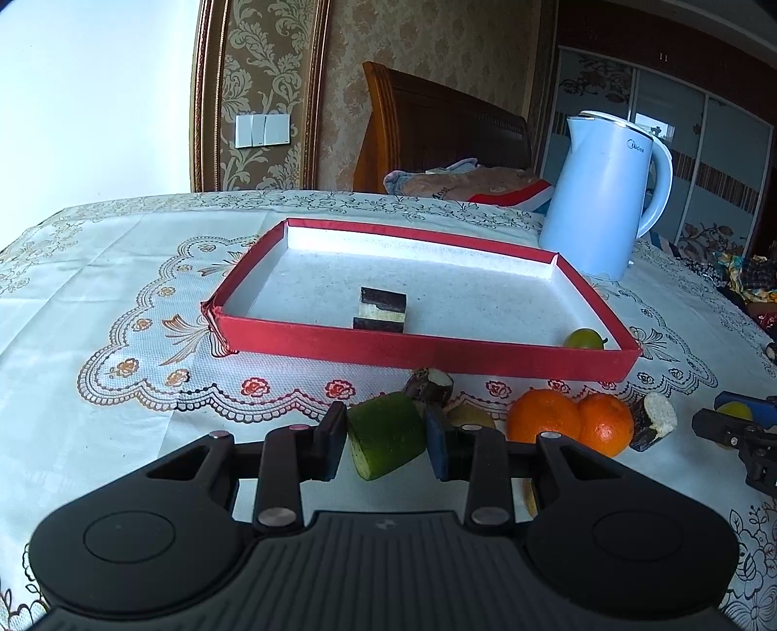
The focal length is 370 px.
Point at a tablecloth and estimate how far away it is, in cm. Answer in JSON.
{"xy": [122, 301], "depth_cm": 26.9}
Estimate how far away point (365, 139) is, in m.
1.192
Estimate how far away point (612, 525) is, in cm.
5.0
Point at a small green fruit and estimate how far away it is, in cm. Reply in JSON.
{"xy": [584, 339], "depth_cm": 24.9}
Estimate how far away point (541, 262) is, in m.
0.398
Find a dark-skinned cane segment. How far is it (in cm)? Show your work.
Pixel: (382, 308)
Opposite edges: (359, 308), (405, 315)
Size in the image = sqrt((405 - 359)^2 + (315 - 308)^2) = 47 px
True size ≈ 3.2 cm
Depth = focal length * true size / size in the image = 370 * 3.2 / 47 = 25.2 cm
